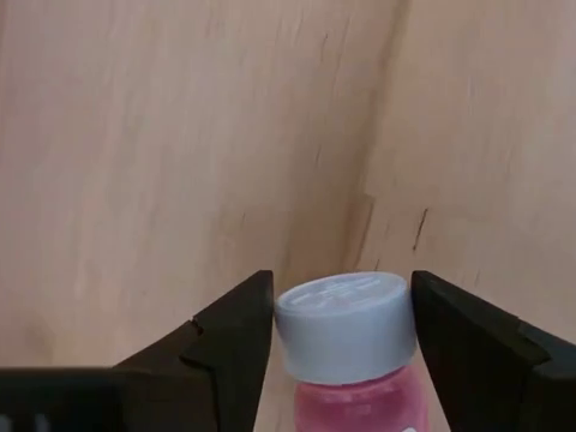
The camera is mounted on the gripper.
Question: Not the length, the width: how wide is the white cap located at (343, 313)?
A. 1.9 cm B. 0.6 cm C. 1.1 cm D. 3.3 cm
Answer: D.

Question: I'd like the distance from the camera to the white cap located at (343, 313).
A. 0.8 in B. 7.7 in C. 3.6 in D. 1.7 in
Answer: C.

